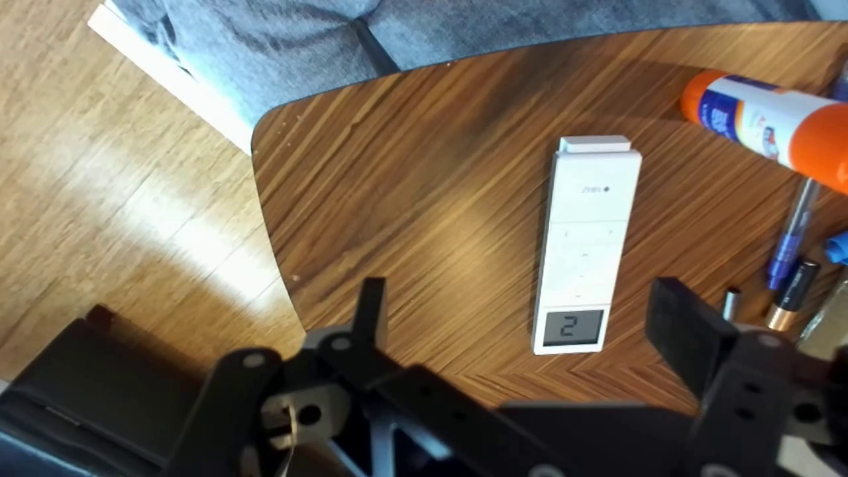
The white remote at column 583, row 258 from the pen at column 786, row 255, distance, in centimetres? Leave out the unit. 12.3
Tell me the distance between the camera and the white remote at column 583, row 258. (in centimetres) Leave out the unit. 27.5
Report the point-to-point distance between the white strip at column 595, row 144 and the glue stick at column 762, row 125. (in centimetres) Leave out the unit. 7.3
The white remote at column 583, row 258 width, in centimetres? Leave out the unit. 4.6
